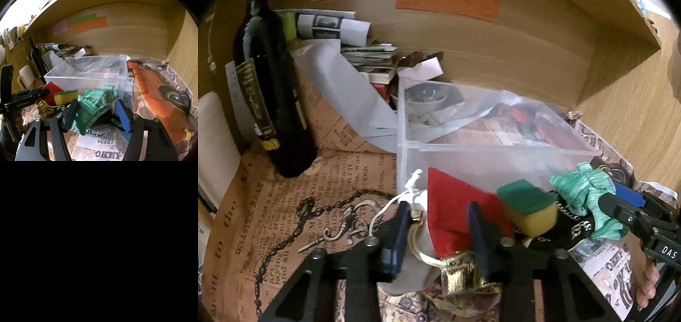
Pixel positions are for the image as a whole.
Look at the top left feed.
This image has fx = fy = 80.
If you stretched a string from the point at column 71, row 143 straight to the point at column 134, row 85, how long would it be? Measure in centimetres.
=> 24.1
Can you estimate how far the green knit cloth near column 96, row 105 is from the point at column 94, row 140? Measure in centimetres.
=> 8.3
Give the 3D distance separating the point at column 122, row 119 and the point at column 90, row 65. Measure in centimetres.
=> 30.8
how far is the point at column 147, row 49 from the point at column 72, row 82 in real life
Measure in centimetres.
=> 37.3
